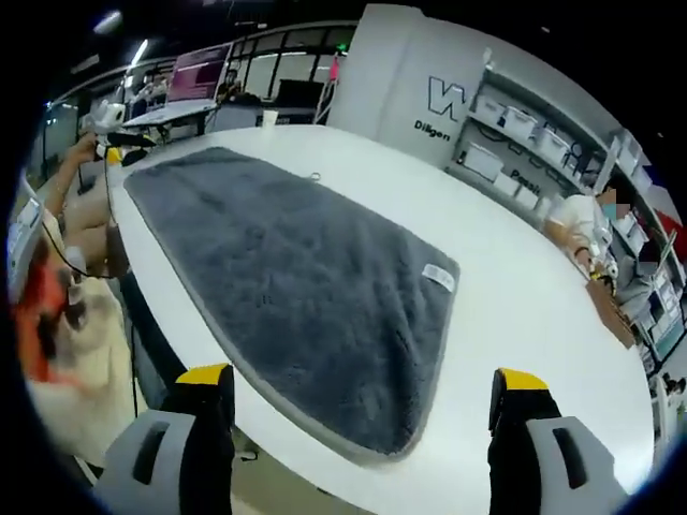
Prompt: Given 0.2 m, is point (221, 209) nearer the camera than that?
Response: no

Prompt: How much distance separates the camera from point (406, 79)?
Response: 1.989 m

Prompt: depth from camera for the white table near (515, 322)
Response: 0.293 m

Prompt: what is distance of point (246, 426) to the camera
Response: 0.124 m

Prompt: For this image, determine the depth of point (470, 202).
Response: 0.739 m

